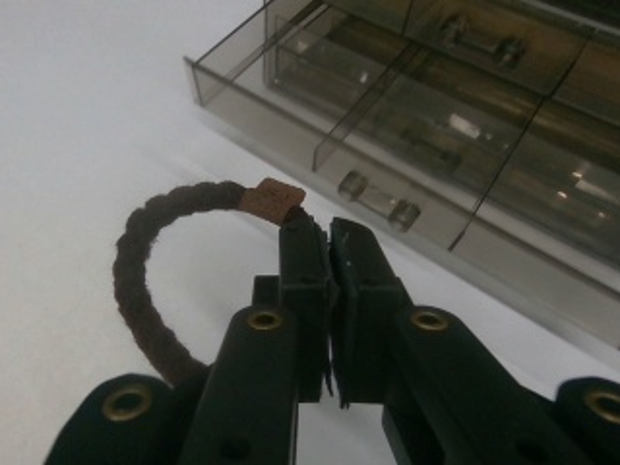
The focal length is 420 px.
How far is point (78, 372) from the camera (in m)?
0.186
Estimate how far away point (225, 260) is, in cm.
21.7
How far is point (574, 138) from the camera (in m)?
0.198
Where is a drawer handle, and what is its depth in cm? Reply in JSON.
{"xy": [504, 49], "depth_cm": 17.3}
